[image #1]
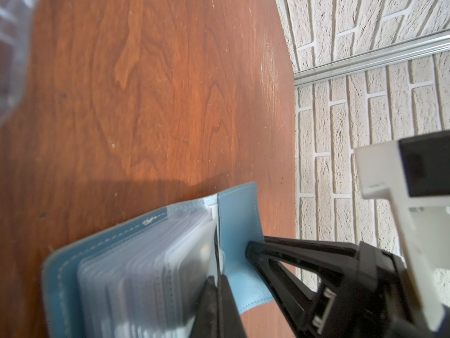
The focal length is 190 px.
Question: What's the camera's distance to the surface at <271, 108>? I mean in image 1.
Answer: Roughly 34.9 centimetres.

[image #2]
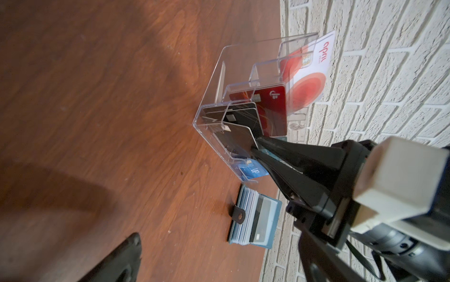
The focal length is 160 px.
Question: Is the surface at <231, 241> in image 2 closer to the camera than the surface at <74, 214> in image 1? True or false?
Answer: False.

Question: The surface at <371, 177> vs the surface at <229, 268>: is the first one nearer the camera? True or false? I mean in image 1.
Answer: True.

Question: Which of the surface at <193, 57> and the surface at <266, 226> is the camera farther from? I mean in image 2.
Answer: The surface at <266, 226>.

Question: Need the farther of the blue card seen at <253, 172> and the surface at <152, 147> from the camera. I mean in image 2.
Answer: The blue card seen at <253, 172>.

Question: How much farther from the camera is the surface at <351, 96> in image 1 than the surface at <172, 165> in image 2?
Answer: 45.2 centimetres.

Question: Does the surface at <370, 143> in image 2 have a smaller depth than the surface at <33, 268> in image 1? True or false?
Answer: False.

